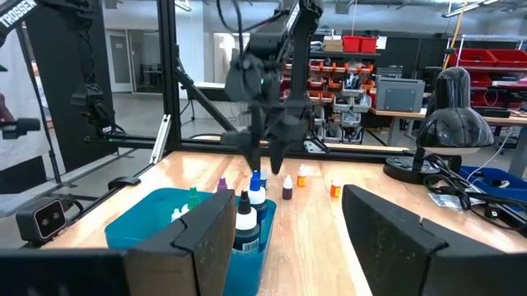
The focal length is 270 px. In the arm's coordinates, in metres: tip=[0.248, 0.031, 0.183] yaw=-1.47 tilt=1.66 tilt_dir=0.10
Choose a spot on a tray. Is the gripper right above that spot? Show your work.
Tray: pixel (148, 222)
Going straight down, the gripper lands: below the image
Offset right in the image ~ -0.169 m
Offset up in the image ~ 0.230 m
Image right, in the arm's axes = (cos(yaw), sin(yaw)) = (cos(-1.47), sin(-1.47)) = (0.101, -0.995)
Image up, in the arm's axes = (-sin(yaw), cos(yaw)) = (0.995, 0.101)
Move = offset right * image right + offset up * image up = -0.169 * (0.101, -0.995) + 0.230 * (0.995, 0.101) = (0.212, 0.191) m
Target = tip + move = (0.248, 0.031) + (0.212, 0.191) = (0.460, 0.222) m
Length of the move = sqrt(0.212**2 + 0.191**2) = 0.285 m
Lined up (within 0.02 m)? 0.285 >= 0.02, so no
